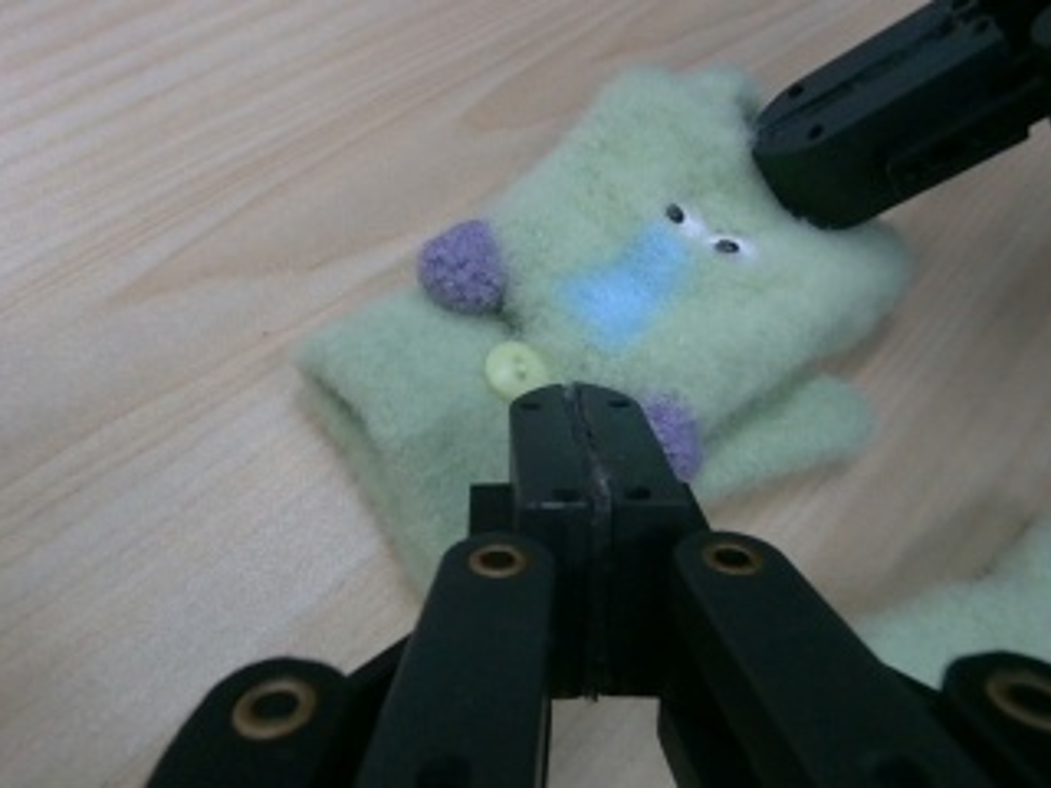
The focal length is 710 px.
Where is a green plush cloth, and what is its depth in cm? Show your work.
Location: (665, 290)
Endpoints: (487, 211), (727, 494)
Span in the image = √((727 − 487)² + (494 − 211)²) = 371 px
True span ≈ 6.8 cm
Depth = focal length × true span ÷ span in the image = 710 × 6.8 ÷ 371 = 13.0 cm
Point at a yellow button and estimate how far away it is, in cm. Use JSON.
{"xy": [514, 369], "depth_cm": 11.6}
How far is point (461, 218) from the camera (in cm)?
15.6
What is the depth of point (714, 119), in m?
0.141
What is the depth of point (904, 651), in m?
0.095
